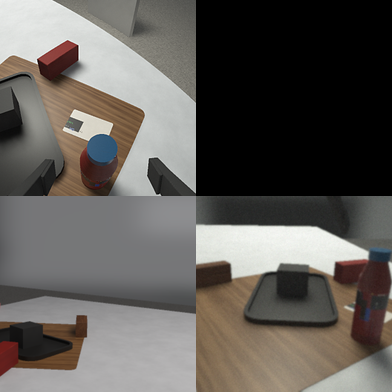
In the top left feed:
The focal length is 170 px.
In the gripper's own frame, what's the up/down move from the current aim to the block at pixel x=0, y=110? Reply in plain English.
Looking through the wrist camera, the vertical separation between the gripper's forward line and the block at pixel x=0, y=110 is 0.023 m up.

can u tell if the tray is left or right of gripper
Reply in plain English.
The lateral correction needed for the tray is to the left.

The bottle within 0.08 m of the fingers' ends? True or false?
true

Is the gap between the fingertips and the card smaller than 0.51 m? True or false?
true

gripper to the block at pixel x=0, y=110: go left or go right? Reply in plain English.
To bring the tool in line with the block at pixel x=0, y=110, nudge it left.

